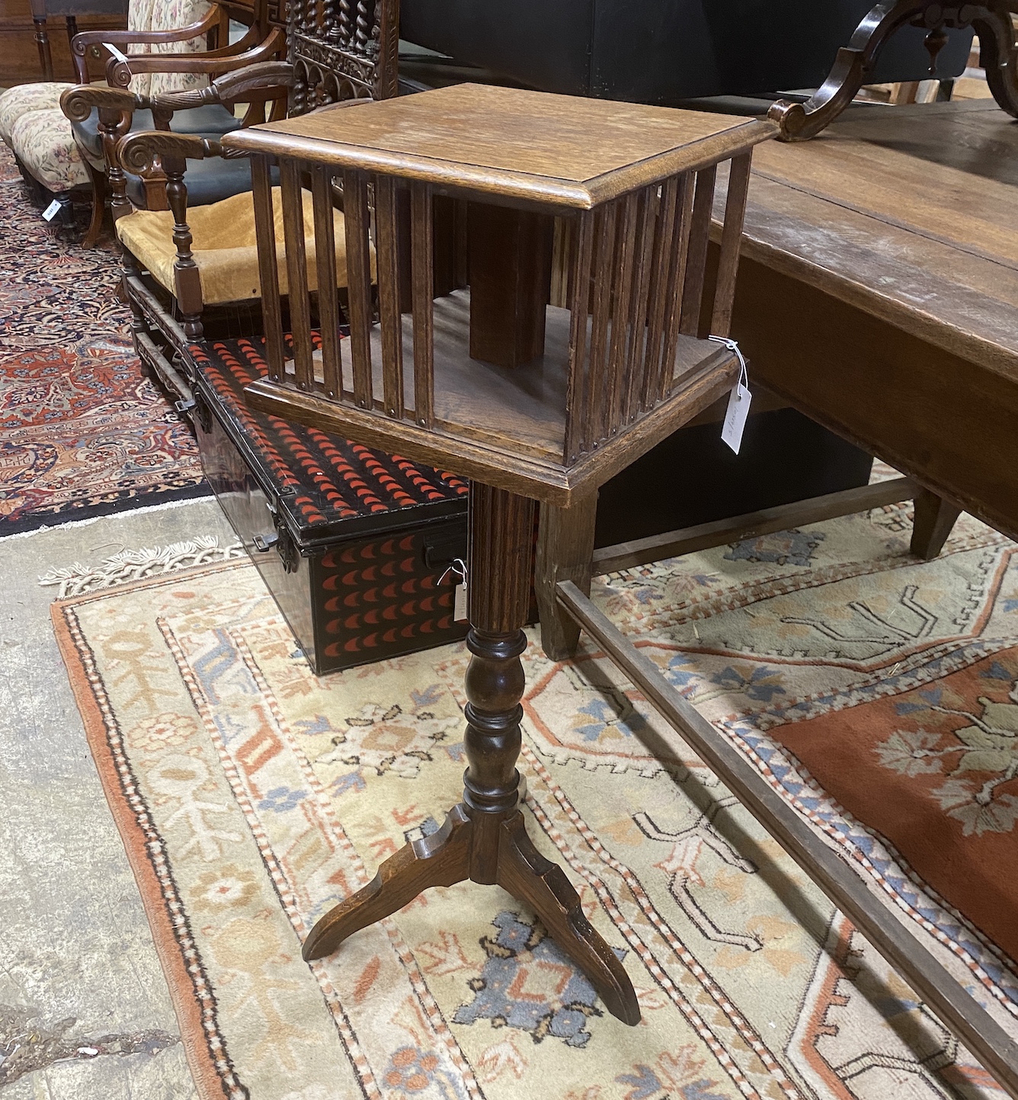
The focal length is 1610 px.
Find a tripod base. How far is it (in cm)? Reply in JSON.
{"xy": [478, 866], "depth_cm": 202.4}
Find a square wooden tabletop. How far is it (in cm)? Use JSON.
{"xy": [513, 141], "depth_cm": 143.1}
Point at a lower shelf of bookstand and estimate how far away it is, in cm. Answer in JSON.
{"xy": [496, 389], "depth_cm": 153.8}
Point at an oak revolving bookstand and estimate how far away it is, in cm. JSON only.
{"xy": [500, 375], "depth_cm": 156.8}
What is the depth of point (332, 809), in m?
2.324
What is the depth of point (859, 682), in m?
2.673
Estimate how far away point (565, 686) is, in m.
2.647
